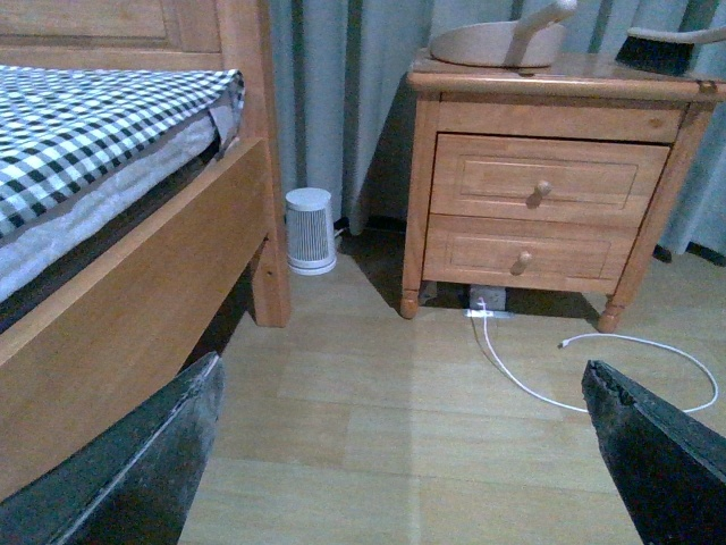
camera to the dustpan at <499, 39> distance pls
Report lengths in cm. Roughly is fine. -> Depth: 70 cm.
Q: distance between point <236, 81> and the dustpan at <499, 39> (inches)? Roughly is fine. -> roughly 16 in
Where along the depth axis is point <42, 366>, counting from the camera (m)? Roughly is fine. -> Roughly 0.28 m from the viewpoint.
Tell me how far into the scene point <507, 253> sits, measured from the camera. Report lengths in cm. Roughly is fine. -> I'd say 86 cm.
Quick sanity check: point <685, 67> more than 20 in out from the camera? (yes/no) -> yes
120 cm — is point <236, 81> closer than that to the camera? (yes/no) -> yes
